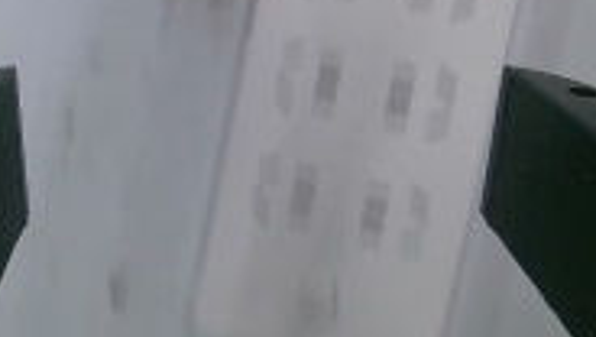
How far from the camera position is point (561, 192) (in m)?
0.103

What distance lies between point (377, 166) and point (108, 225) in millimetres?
119

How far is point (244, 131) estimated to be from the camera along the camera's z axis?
0.841 feet

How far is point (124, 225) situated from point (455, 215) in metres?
0.133

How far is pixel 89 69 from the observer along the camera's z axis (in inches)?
11.48

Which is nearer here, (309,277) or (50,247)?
(309,277)

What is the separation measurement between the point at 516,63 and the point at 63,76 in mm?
184

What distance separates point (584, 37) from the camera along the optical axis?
0.897ft

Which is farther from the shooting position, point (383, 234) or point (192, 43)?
point (192, 43)

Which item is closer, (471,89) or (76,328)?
(471,89)

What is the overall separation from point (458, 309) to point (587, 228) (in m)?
0.194

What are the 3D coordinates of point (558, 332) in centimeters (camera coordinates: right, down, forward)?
(9.4, 5.9, 28.1)

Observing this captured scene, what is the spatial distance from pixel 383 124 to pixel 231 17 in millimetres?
80

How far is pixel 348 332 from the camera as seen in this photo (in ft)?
0.850

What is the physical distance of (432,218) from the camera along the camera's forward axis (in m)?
0.252

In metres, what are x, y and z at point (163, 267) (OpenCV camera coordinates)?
(-0.057, 0.041, 0.294)

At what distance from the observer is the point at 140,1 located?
0.288 metres

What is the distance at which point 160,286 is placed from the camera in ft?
0.968

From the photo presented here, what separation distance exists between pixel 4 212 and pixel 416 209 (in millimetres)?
172

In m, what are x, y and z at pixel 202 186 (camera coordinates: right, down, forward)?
(-0.040, 0.007, 0.289)

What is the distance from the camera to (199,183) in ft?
0.950
